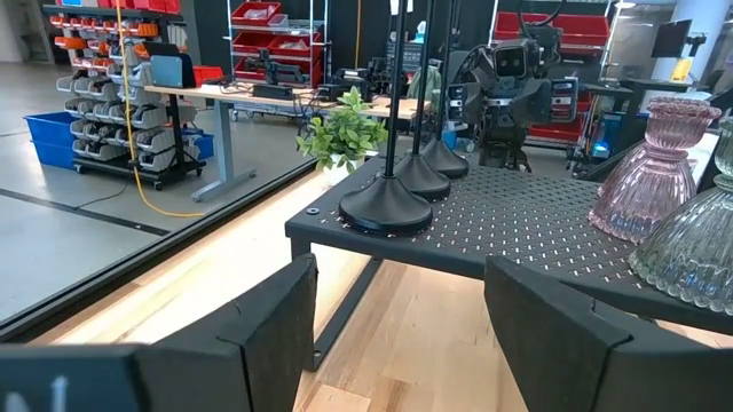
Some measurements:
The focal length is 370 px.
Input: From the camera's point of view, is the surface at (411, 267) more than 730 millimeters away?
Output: no
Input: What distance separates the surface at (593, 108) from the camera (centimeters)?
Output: approx. 353.5 centimeters
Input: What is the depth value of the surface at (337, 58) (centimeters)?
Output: approx. 491.6 centimeters
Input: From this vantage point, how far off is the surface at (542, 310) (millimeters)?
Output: approx. 76 millimeters
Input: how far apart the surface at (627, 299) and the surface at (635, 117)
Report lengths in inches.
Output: approx. 157.2 inches
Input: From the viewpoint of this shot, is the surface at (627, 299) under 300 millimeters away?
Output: yes
